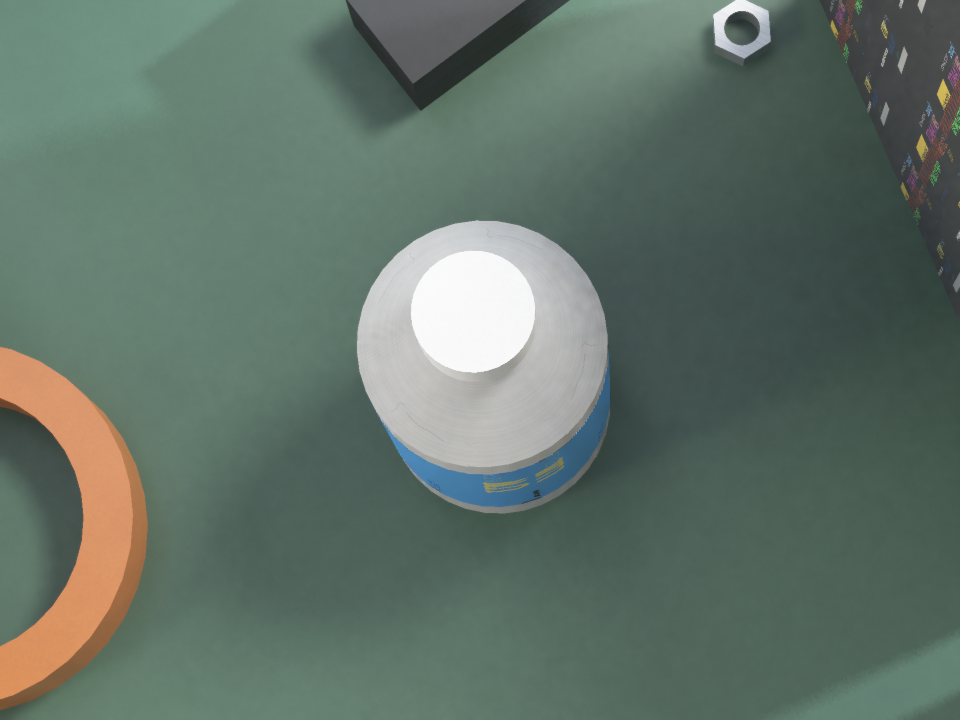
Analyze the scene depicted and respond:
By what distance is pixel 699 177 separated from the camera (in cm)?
80.6

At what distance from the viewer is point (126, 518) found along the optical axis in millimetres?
772

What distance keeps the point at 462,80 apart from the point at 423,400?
15.5 centimetres

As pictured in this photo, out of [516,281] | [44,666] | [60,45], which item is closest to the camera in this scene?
[516,281]

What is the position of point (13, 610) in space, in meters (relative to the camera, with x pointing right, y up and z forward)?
(-0.134, -0.072, 0.794)

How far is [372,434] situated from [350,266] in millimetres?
50

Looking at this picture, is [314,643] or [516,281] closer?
[516,281]

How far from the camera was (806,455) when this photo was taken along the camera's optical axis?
0.79m

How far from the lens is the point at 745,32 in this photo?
2.668ft

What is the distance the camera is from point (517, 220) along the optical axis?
2.646 ft

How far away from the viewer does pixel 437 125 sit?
813 millimetres

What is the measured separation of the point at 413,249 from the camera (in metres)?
0.71

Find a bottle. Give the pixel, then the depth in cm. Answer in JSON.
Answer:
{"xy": [488, 364], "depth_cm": 66.4}

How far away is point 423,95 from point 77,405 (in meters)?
0.13

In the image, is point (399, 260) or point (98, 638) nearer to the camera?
point (399, 260)

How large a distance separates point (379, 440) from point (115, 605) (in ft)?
0.29

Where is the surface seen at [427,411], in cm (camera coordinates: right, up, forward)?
(-1.3, -1.3, 69.2)

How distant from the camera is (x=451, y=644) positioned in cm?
78.5
